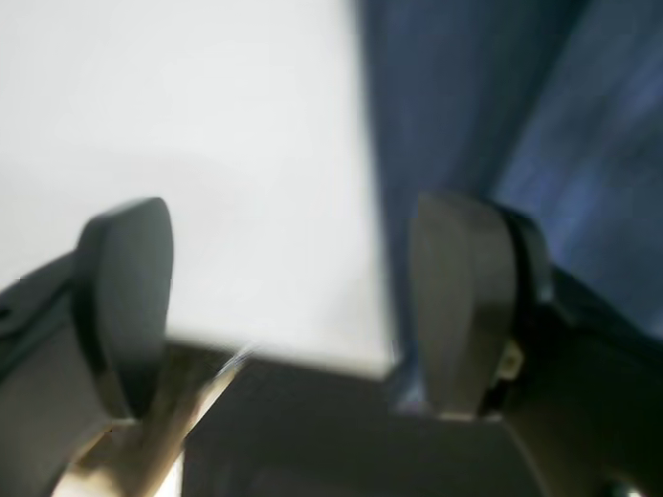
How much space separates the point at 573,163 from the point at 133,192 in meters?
0.149

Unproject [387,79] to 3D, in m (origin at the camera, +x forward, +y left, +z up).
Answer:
(0.161, -0.017, 0.051)

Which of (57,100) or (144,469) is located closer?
(57,100)

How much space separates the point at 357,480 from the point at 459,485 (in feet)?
0.324

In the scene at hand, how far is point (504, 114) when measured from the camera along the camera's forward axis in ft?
0.506

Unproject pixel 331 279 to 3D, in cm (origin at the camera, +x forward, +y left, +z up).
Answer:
(18.0, 0.0, -1.1)

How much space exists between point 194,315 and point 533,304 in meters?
0.147

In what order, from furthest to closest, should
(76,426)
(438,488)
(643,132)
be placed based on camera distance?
(438,488) → (643,132) → (76,426)

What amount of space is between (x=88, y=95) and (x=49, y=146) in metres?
0.028

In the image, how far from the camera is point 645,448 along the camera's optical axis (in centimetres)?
6.4

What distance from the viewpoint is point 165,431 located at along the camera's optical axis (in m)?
0.664

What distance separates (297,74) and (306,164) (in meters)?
0.029

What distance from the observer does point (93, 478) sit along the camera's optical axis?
1.997 ft

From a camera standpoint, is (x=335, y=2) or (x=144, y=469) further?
(x=144, y=469)

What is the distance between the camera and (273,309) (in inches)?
7.41

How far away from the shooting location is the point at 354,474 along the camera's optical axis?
51.6cm

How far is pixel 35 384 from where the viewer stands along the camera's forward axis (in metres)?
0.072

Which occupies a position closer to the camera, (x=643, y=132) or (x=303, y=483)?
(x=643, y=132)

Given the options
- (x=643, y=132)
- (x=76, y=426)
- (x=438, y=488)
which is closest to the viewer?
(x=76, y=426)

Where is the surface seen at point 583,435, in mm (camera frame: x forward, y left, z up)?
(73, -35, -26)

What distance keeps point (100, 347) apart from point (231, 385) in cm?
56.4

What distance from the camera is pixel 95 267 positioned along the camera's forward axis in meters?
0.081

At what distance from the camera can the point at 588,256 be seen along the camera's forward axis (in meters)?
0.157
